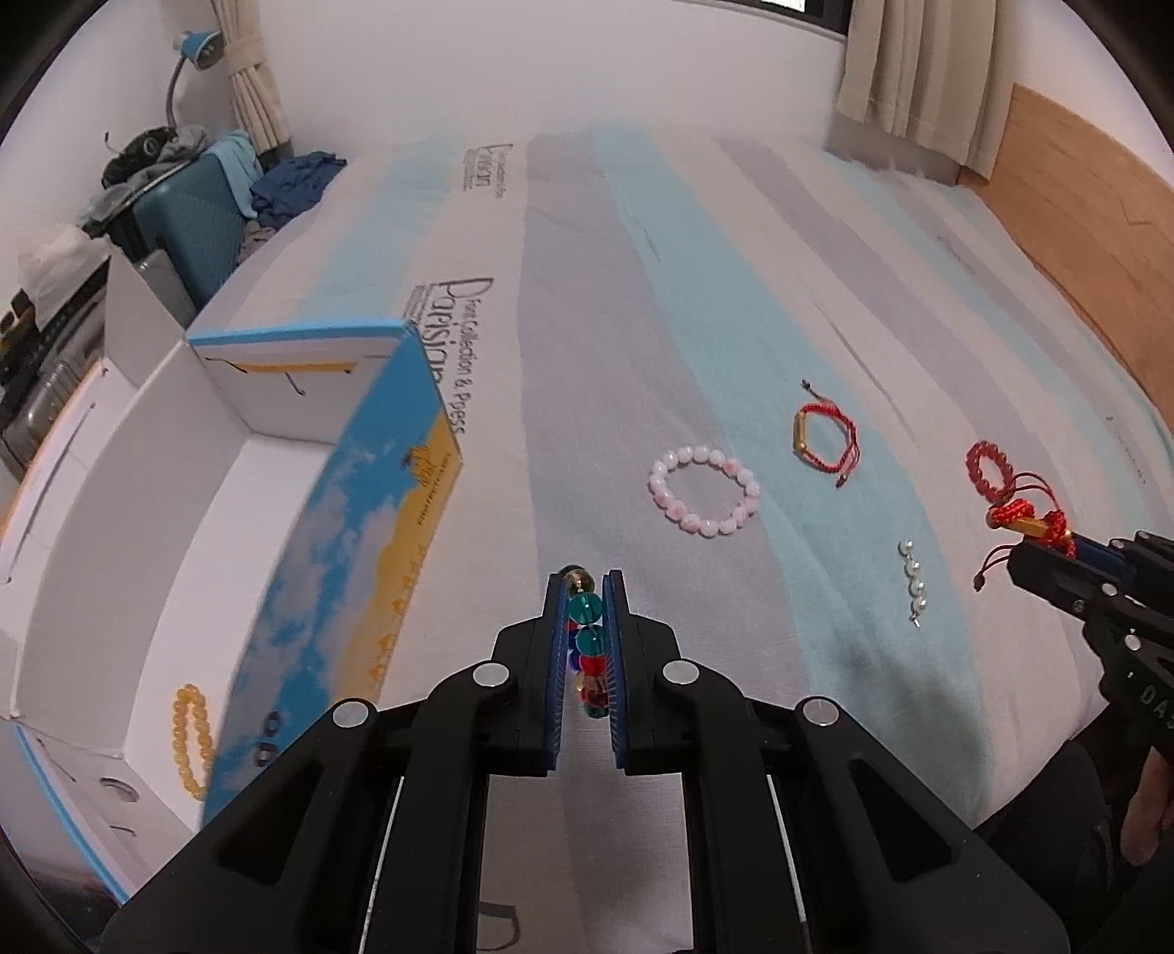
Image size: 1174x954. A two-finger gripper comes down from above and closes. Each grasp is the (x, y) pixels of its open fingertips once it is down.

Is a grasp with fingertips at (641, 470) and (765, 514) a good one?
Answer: Yes

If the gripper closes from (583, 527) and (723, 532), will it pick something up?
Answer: No

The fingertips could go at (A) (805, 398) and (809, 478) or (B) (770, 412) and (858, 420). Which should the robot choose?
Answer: A

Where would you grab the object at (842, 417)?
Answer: [[773, 431], [864, 438]]

